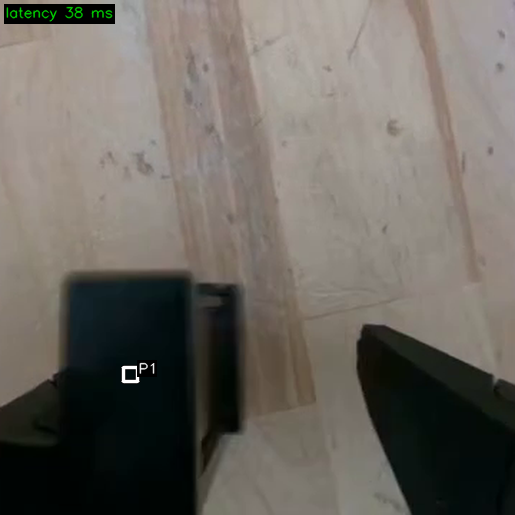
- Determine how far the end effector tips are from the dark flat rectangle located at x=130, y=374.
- 59 millimeters
